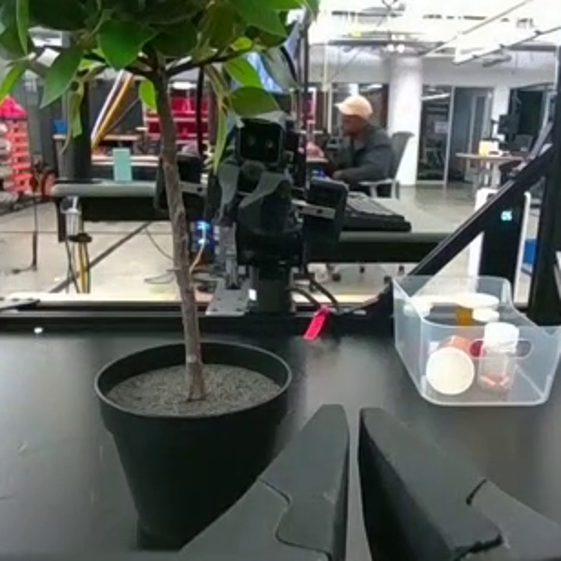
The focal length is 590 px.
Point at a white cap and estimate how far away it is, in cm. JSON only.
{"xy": [450, 370], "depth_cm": 57.3}
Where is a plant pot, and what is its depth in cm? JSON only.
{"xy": [195, 458], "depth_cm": 34.8}
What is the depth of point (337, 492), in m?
0.072
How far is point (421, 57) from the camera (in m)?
4.092
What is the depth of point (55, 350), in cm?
68.2
